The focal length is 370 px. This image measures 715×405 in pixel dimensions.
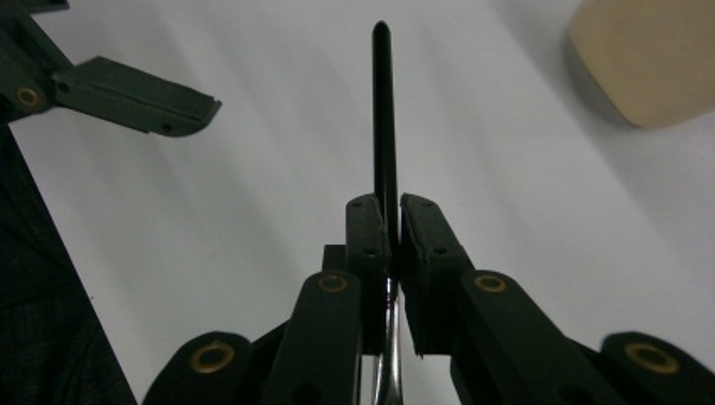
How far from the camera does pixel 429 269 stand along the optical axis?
0.250 ft

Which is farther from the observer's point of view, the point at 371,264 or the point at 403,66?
the point at 403,66

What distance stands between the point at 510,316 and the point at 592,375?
0.048ft

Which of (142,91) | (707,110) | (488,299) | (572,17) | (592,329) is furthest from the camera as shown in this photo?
(572,17)

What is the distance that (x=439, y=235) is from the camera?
85 millimetres

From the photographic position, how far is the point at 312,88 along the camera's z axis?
21.4cm

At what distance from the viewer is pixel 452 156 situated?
205 mm

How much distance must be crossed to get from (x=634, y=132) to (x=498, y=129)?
75 millimetres

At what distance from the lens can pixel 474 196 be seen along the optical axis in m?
0.202

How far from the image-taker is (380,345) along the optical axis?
0.081 m

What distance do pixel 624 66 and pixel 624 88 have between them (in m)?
0.013

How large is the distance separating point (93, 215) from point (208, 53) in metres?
0.116

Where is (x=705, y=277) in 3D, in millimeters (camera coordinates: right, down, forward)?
(183, 39, 191)

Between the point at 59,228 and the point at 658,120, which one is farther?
the point at 59,228

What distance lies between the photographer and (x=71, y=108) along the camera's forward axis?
10.6cm

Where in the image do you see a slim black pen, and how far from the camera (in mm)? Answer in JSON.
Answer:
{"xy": [383, 108], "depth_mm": 103}

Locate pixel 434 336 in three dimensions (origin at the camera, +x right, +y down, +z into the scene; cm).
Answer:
(1.7, 2.9, 7.9)

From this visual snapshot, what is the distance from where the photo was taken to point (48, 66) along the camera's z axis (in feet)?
0.336
